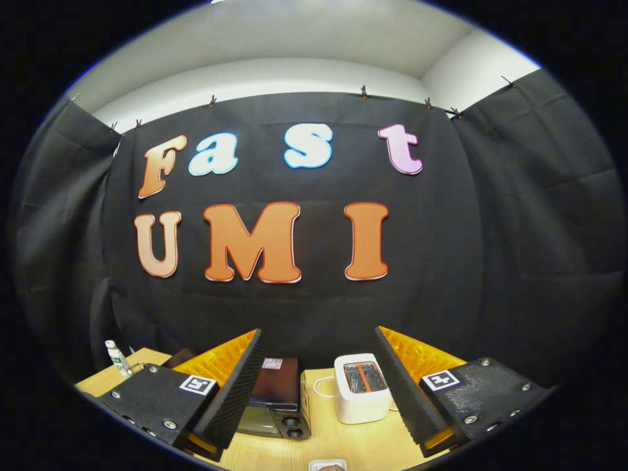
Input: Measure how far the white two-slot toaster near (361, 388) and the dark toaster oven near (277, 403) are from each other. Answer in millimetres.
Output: roughly 173 millimetres
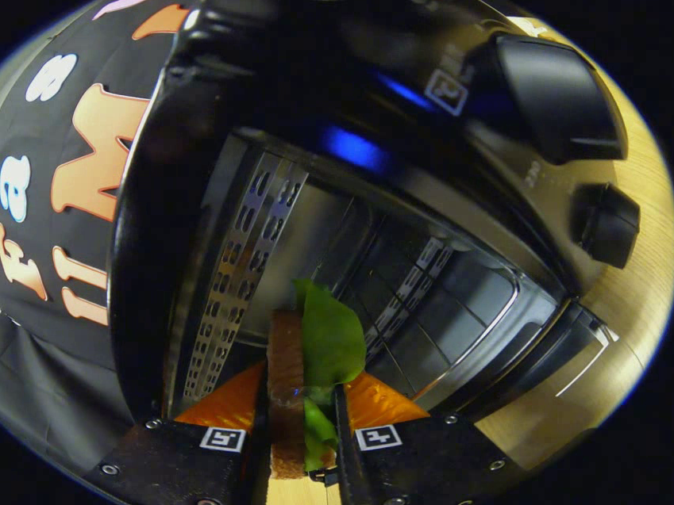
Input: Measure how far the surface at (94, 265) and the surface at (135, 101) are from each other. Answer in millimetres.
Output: roughly 467 millimetres
